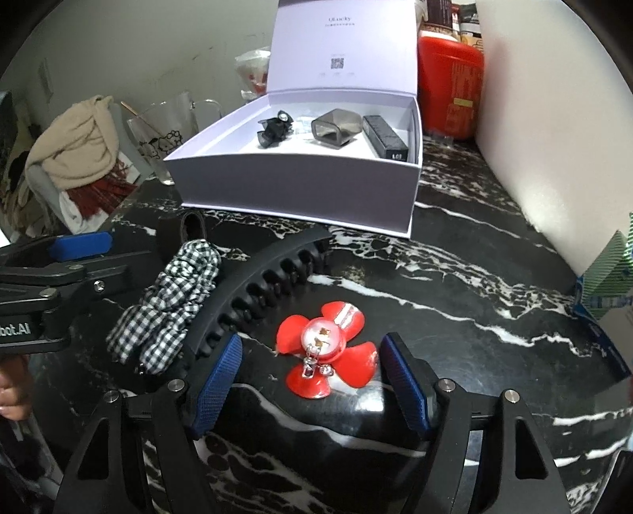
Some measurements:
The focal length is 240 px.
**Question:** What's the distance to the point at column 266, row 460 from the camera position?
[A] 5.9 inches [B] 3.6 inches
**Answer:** [B] 3.6 inches

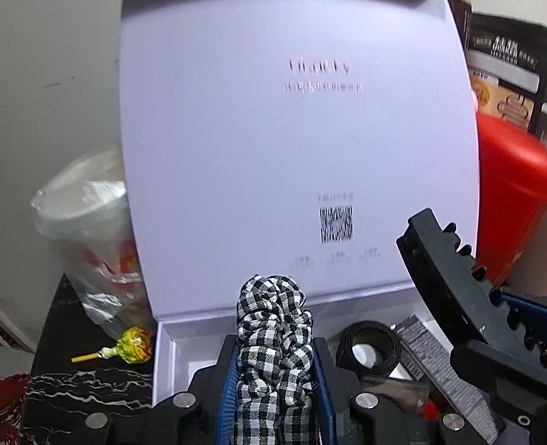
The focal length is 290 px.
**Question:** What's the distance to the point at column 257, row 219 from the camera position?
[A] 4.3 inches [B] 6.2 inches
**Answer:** [B] 6.2 inches

